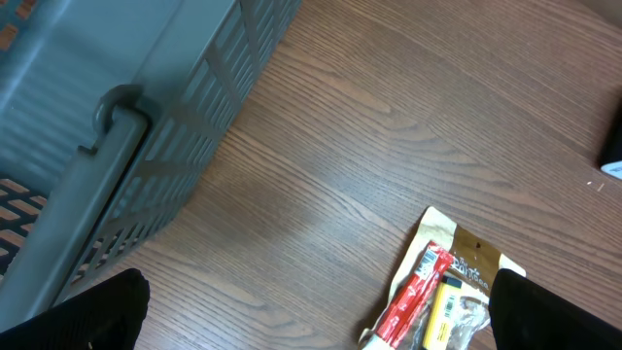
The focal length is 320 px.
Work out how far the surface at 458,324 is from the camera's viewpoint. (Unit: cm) Approximately 35.9 cm
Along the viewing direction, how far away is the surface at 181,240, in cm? Approximately 37.2 cm
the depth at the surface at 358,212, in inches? Approximately 15.2 in
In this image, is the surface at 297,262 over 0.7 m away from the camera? No
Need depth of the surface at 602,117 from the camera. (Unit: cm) Approximately 41.2 cm
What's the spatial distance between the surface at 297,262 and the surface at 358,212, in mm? Approximately 95 mm
